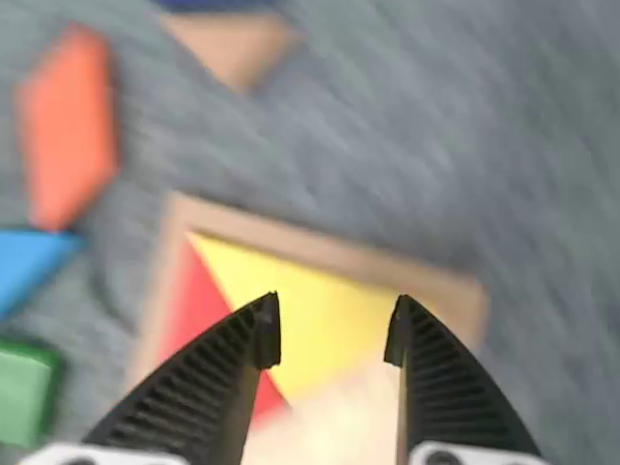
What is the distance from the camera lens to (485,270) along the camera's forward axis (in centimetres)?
18.8

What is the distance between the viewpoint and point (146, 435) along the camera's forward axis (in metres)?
0.08

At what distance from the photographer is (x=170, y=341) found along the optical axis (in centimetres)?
17.9

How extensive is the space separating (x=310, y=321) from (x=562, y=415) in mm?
109

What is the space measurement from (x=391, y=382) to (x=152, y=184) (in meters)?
0.12

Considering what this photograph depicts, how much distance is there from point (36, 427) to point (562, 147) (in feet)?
0.76

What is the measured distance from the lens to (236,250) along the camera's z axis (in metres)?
0.18

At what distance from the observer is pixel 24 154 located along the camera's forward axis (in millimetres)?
183

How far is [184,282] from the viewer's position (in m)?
0.18

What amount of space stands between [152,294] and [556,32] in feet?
0.61

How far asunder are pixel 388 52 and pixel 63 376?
18.0 cm

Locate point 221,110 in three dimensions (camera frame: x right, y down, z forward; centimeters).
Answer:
(-3.4, -4.8, 18.2)

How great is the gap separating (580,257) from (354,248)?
9.0 cm

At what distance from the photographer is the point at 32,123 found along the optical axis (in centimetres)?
17.8

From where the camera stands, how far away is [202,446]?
7.8cm

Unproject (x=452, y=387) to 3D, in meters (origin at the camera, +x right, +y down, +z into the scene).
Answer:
(0.028, 0.031, 0.093)

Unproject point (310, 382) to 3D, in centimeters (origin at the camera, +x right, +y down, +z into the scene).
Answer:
(0.0, 5.8, 18.3)

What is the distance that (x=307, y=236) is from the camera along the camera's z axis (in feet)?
0.60
